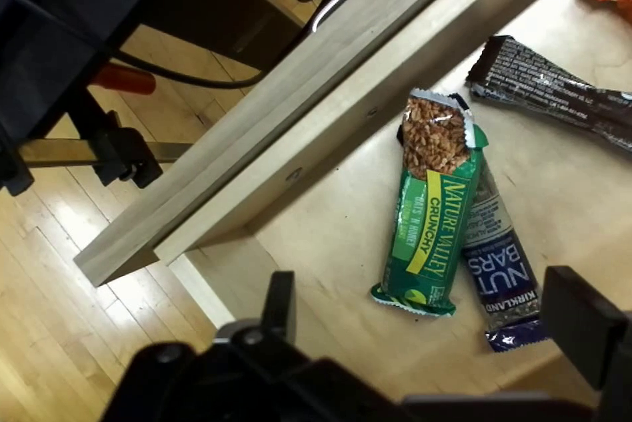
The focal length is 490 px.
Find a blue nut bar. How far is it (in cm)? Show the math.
Location: (500, 268)
Opposite edges: (464, 264), (522, 247)
Apparent span = sqrt((522 - 464)^2 + (264 - 247)^2) = 60 px
True span: about 3.6 cm
Depth = focal length * true span / apparent span = 490 * 3.6 / 60 = 29.4 cm
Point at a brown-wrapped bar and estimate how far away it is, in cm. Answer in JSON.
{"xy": [591, 111], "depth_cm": 26.0}
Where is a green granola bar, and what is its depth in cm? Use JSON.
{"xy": [431, 227], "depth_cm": 28.7}
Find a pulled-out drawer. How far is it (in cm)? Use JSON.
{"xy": [324, 261], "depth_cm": 34.2}
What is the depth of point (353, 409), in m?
0.08
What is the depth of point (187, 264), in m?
0.26
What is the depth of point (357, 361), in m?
0.35
